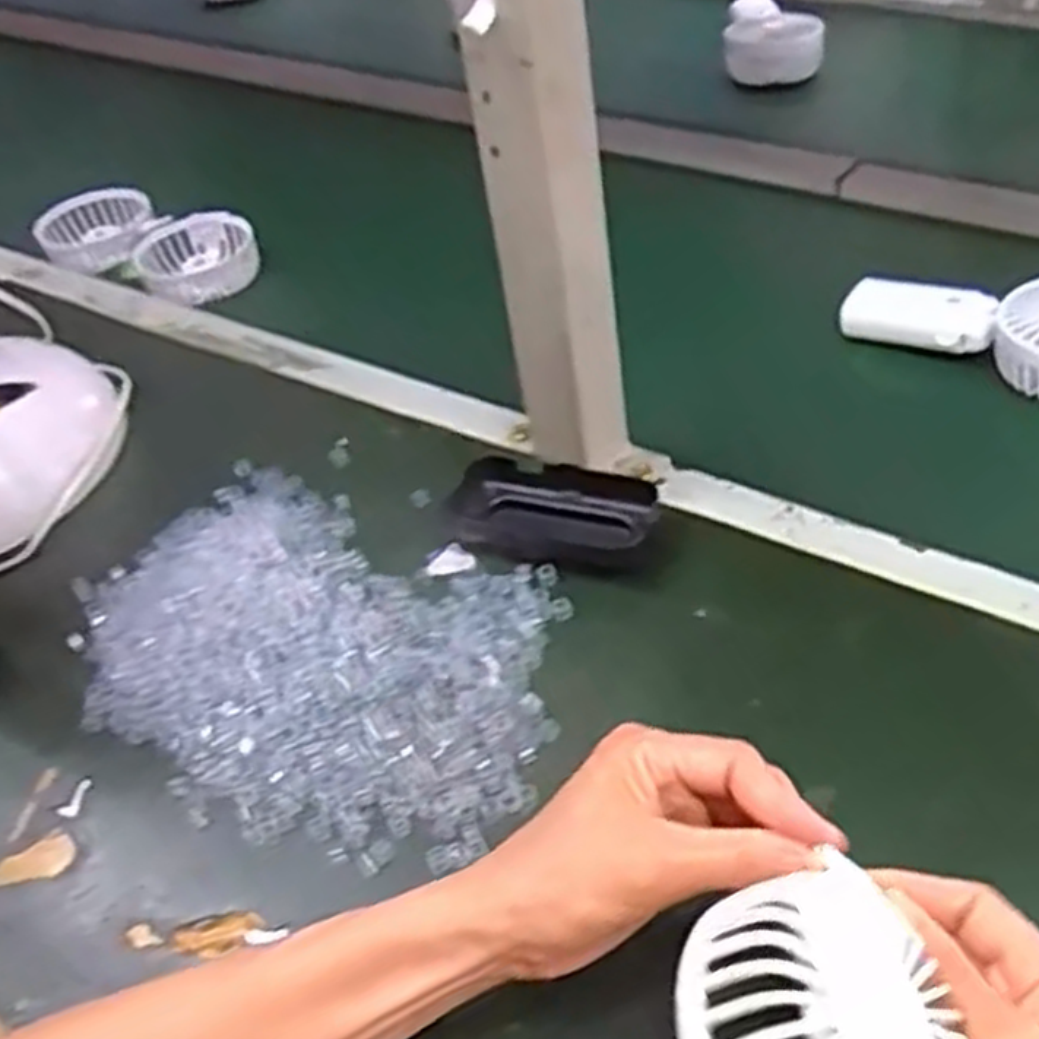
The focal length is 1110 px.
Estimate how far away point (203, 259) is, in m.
0.835
